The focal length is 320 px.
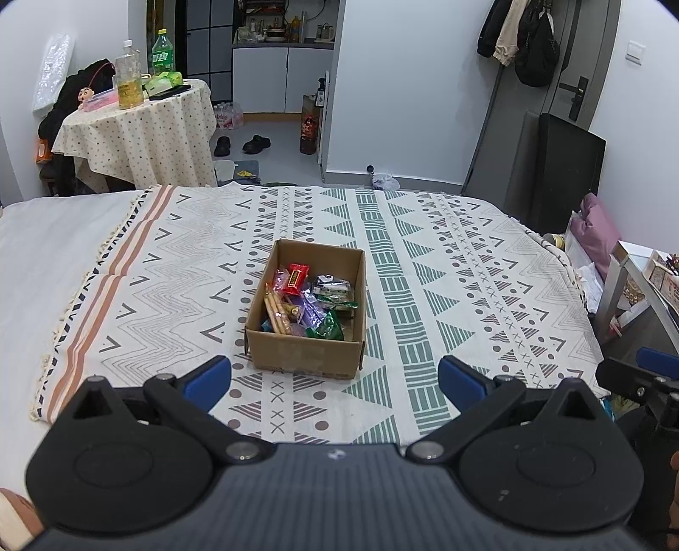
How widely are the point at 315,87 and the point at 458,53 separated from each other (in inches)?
59.41

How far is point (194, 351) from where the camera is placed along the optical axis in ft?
1.52

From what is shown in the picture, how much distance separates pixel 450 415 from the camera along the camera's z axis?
42.2cm

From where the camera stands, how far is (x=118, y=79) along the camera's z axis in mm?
631

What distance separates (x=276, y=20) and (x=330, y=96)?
1.72 meters

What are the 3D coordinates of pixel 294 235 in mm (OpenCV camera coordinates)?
(-93, -107, 718)

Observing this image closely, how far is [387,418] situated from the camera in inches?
16.55

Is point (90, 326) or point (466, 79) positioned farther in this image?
point (466, 79)

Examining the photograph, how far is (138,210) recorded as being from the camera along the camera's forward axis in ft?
2.42

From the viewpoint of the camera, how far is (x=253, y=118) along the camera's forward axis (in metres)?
2.57

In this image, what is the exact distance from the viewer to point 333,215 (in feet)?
2.60

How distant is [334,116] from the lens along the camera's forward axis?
1.57 metres

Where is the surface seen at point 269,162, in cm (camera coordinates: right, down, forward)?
(-43.7, -80.0, 198.2)

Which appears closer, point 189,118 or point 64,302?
point 64,302

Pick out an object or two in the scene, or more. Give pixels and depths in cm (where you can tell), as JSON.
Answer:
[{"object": "patterned blanket", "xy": [425, 271], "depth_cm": 66.3}, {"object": "cardboard box", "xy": [304, 322]}, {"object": "dark panel", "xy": [565, 174], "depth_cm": 80.1}, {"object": "round table", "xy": [140, 127], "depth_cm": 74.0}, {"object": "red bar", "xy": [296, 279], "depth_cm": 52.9}]

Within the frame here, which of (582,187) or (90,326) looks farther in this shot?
(582,187)

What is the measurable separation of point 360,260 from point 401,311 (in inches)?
5.01

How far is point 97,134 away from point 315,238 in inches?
30.13
